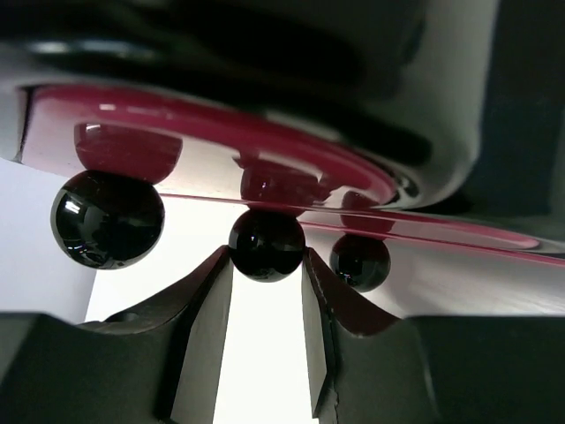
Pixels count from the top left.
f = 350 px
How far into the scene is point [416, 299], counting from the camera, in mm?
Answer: 180 mm
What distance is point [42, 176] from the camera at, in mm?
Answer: 721 mm
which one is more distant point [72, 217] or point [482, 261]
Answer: point [482, 261]
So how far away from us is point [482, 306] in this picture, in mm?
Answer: 155 mm
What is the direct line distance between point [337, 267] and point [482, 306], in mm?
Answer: 67 mm
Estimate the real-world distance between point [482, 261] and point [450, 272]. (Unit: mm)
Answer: 16 mm
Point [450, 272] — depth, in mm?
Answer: 169 mm
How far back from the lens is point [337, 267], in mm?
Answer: 164 mm
